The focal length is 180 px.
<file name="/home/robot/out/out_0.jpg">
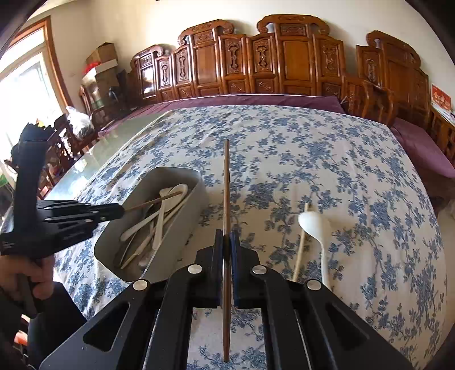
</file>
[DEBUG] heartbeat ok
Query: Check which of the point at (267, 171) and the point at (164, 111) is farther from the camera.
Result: The point at (164, 111)
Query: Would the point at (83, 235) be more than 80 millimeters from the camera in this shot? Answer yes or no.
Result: Yes
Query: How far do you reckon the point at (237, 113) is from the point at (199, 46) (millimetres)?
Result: 1072 millimeters
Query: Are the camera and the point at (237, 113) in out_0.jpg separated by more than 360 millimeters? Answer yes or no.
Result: Yes
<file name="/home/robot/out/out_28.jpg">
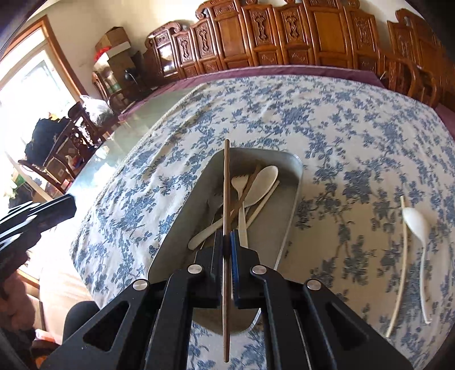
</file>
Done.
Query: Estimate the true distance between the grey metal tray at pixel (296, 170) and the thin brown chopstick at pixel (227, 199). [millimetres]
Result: 106 millimeters
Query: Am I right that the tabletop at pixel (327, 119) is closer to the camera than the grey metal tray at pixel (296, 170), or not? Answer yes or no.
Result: No
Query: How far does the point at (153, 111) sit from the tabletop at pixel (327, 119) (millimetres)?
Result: 647 millimeters
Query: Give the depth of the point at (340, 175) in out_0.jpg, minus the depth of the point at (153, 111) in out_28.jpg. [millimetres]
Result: -338 millimeters
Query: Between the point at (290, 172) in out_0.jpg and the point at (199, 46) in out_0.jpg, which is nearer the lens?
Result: The point at (290, 172) in out_0.jpg
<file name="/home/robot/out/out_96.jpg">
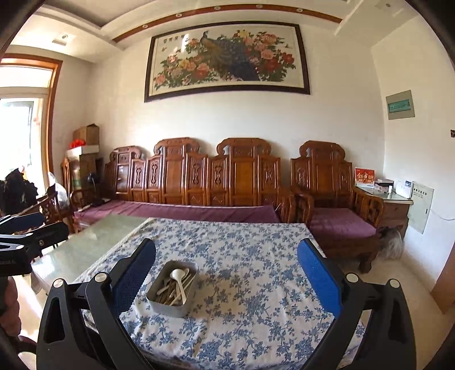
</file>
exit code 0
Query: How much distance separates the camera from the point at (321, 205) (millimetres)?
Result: 1539 millimeters
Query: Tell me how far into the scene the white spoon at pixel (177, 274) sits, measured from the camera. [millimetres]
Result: 520 millimeters
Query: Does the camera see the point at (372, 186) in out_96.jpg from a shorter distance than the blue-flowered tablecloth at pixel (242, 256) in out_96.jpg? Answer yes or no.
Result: No
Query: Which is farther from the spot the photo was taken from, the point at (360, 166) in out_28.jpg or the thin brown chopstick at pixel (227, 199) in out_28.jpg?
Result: The point at (360, 166) in out_28.jpg
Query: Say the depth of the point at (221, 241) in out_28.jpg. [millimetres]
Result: 106 millimeters
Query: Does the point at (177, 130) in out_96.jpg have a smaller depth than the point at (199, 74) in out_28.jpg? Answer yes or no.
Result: No
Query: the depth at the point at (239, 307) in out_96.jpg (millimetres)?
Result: 433 millimeters
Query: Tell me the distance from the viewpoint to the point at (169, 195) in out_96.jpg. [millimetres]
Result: 1759 millimeters
